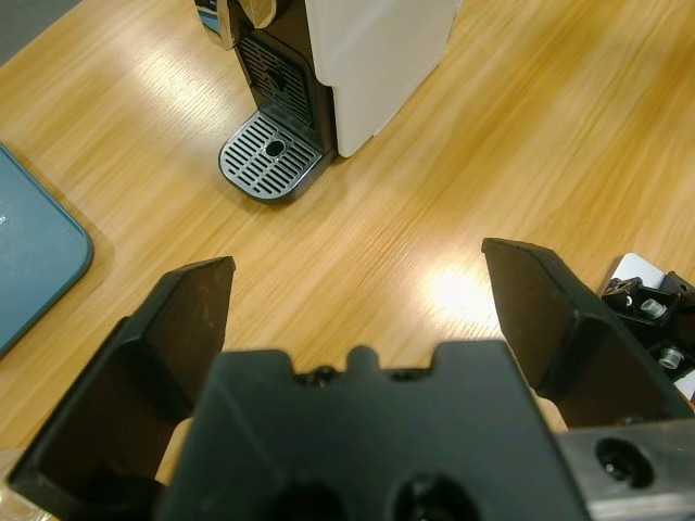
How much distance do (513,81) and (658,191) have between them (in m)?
0.19

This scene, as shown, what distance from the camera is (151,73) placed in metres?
0.36

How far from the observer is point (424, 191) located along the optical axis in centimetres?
32.7

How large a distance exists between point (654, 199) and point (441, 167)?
0.22m

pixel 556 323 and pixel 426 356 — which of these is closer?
pixel 556 323

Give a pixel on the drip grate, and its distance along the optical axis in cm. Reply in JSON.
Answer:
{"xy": [273, 165], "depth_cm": 30.4}

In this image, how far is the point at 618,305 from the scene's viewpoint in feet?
0.91

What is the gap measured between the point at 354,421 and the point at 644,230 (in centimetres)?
40.5

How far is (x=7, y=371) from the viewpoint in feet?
0.91

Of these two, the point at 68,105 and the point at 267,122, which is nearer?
the point at 267,122

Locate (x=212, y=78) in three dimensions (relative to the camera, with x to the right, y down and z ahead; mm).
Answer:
(-159, -227, 360)

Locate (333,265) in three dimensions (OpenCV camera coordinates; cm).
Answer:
(-2.0, -1.5, 30.7)

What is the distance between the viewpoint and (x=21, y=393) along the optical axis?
0.899ft

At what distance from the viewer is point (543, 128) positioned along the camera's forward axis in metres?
0.35

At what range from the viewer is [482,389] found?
0.162 feet

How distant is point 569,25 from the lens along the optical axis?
385 millimetres

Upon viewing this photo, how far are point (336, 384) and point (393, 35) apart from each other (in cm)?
28.6

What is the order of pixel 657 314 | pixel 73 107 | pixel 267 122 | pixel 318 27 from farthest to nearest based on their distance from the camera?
pixel 73 107, pixel 267 122, pixel 657 314, pixel 318 27
